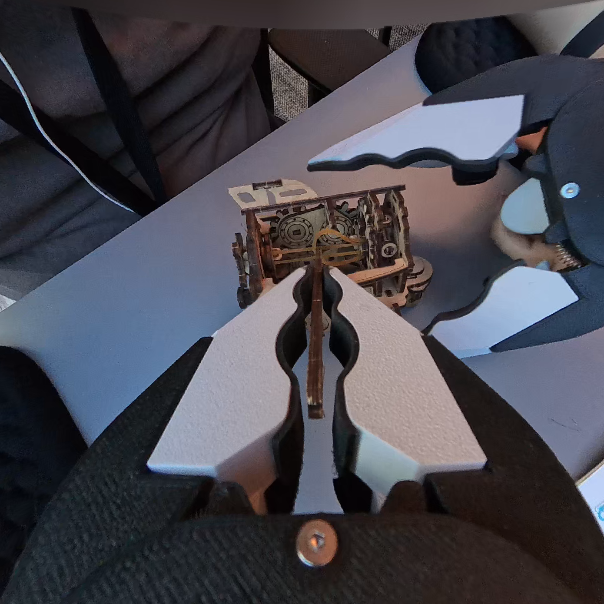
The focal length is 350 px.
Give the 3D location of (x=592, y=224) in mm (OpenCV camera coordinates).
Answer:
(112, -30, 128)

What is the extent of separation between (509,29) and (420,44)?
6.6 centimetres

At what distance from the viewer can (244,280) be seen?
174mm

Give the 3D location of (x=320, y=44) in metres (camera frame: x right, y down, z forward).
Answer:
(0.024, -0.317, 0.427)

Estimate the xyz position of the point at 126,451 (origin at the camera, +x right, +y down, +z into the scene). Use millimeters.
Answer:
(-33, 28, 69)

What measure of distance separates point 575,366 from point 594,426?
35mm

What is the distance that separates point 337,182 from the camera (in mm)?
253

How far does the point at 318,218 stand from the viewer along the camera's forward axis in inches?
6.83

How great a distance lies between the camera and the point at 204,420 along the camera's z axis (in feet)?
0.24

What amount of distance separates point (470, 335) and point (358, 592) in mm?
133

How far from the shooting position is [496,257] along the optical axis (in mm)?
228

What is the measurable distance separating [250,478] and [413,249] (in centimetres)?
19.9

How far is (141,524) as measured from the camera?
0.190ft

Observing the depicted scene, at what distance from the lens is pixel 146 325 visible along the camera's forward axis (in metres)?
0.23

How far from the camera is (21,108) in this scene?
7.26 inches

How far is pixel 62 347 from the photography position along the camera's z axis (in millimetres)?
234

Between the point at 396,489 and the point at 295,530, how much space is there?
0.060ft
